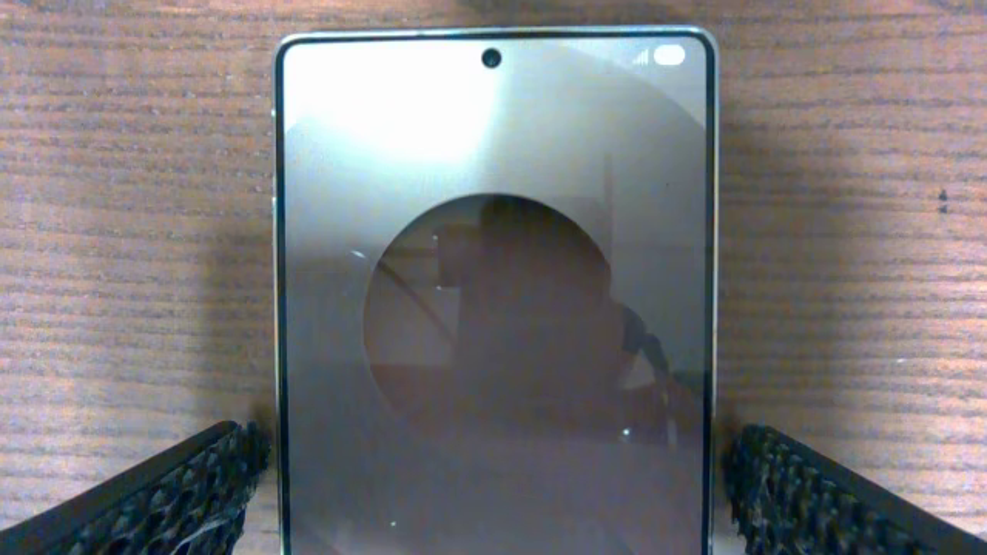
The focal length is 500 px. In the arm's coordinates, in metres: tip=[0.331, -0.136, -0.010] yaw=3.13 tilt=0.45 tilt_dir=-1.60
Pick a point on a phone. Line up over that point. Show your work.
Phone: at (495, 201)
Going straight down, the gripper lands at: (492, 455)
Error right in the picture ≈ -0.001 m
Error up in the picture ≈ 0.047 m
Picture right, in the arm's axes = (cos(yaw), sin(yaw)) = (cos(3.13), sin(3.13)) = (-1.000, 0.012)
Picture up, in the arm's axes = (-sin(yaw), cos(yaw)) = (-0.012, -1.000)
Move = error right · picture right + error up · picture up = -0.001 · (-1.000, 0.012) + 0.047 · (-0.012, -1.000) = (0.000, -0.047) m
Target = tip + move = (0.331, -0.136) + (0.000, -0.047) = (0.331, -0.183) m
Length of the move = √(0.000² + (-0.047)²) = 0.047 m
Lined up before the move (within 0.02 m)? 0.047 ≥ 0.02, so no
